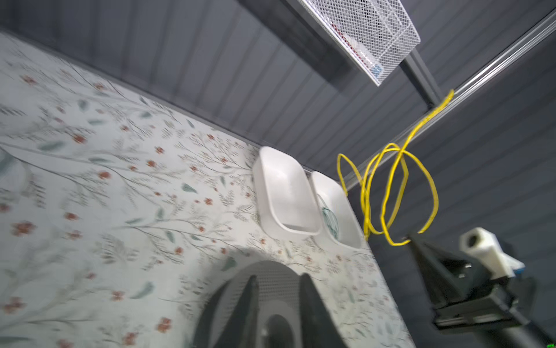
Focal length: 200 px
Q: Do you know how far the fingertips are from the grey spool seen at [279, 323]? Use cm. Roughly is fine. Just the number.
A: 26
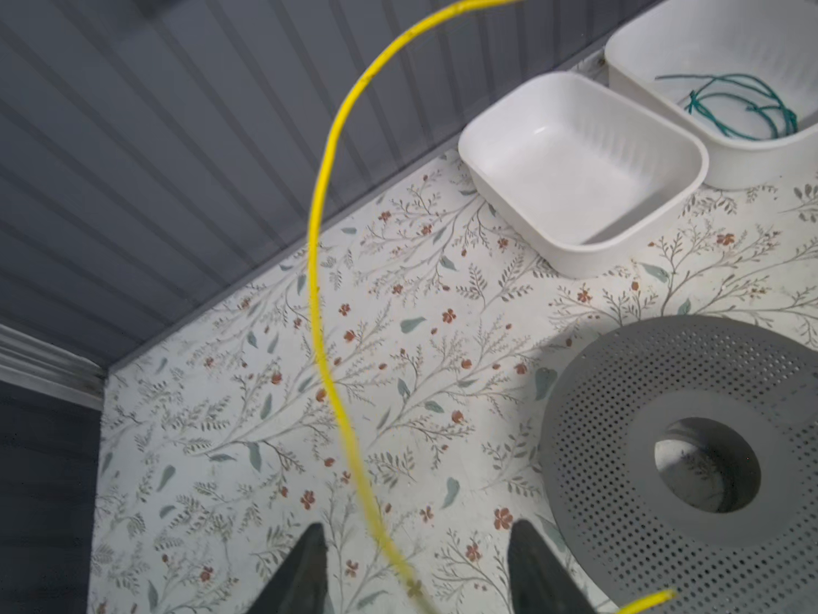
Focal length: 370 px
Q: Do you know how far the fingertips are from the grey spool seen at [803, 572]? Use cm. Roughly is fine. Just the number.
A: 24
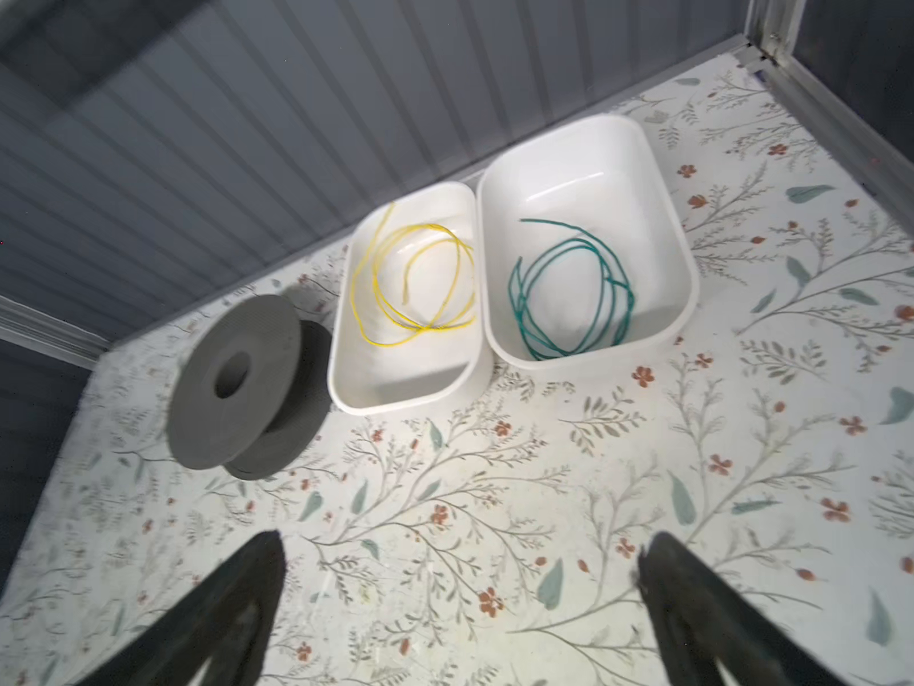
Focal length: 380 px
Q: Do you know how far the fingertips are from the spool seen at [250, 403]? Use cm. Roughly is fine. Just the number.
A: 39
